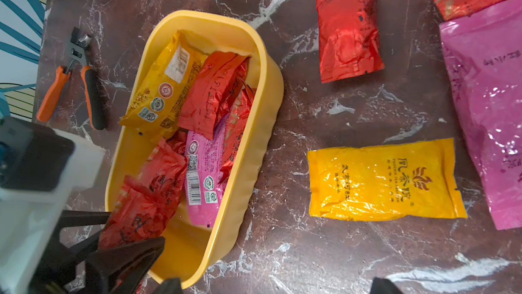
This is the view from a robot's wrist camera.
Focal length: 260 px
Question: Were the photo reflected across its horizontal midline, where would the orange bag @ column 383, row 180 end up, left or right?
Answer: right

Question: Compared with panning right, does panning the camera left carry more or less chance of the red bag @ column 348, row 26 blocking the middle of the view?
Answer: less

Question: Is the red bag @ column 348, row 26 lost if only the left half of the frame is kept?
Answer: yes

